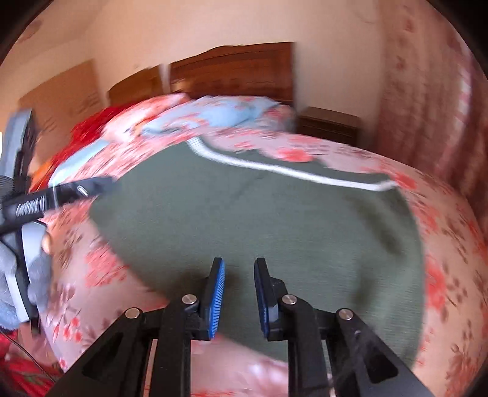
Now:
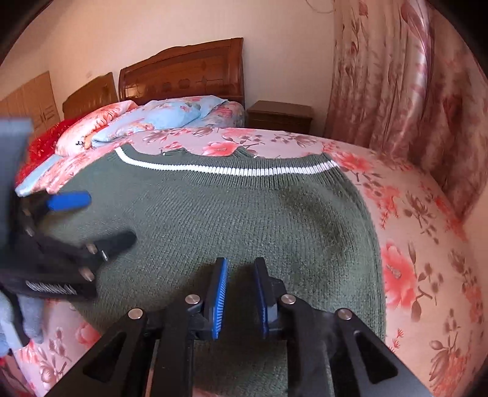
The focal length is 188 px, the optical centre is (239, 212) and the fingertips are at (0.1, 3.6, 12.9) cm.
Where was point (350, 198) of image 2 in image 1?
[405, 216]
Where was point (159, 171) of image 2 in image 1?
[235, 168]
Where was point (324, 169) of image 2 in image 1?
[387, 188]
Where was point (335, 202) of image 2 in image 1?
[392, 217]
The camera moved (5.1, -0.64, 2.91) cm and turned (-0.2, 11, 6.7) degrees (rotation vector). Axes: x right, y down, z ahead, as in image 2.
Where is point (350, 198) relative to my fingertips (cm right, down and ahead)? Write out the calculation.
In image 1: (405, 216)
Lens distortion: too large to triangulate
Estimated depth ≈ 15.7 cm
Right of the camera ≈ 10.6 cm
Down from the camera ≈ -1.4 cm
From the fingertips = (right, down, depth) − fingertips = (10.6, -1.4, 15.7) − (0.1, 3.6, 12.9) = (10.5, -5.0, 2.8) cm
Is that point where the fingertips would close? no
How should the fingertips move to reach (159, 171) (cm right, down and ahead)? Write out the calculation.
In image 1: (235, 168)
Lens distortion: too large to triangulate
Estimated depth ≈ 23.2 cm
Right of the camera ≈ -10.9 cm
Down from the camera ≈ -5.5 cm
From the fingertips = (right, down, depth) − fingertips = (-10.9, -5.5, 23.2) − (0.1, 3.6, 12.9) = (-11.0, -9.1, 10.3) cm
Is that point where the fingertips would close? no
